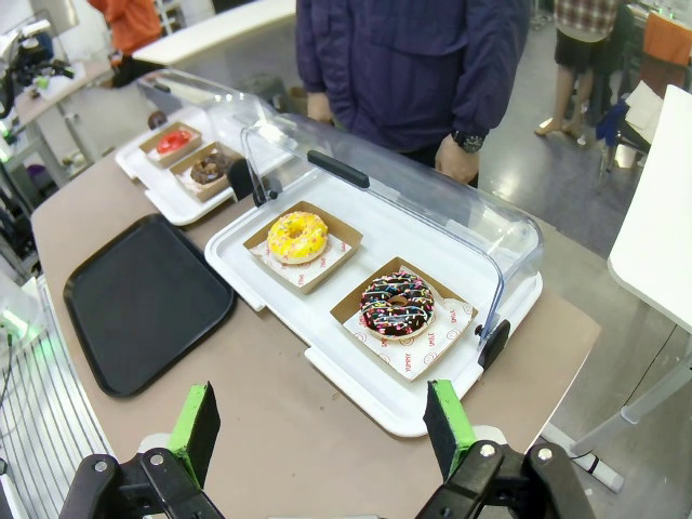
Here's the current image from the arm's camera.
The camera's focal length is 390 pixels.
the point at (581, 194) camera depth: 1898 millimeters
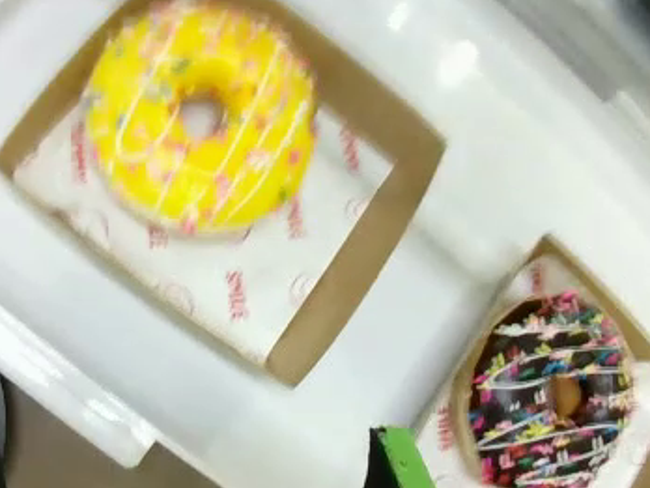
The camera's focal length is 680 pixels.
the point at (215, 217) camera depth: 249 millimeters
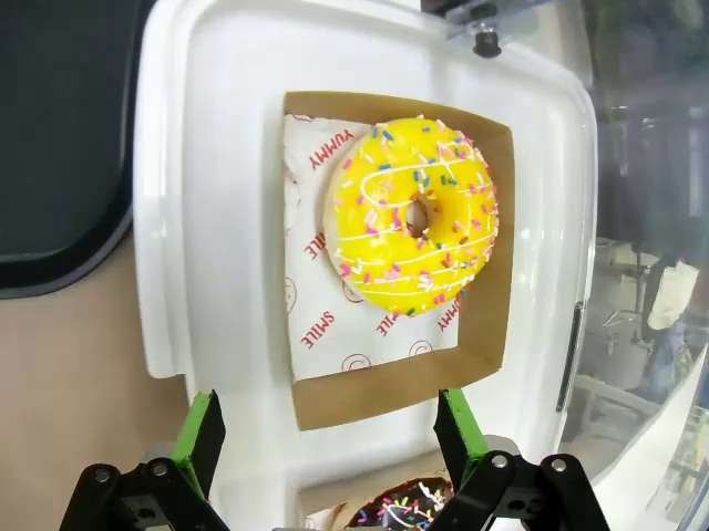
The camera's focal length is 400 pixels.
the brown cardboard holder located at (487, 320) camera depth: 223 millimeters
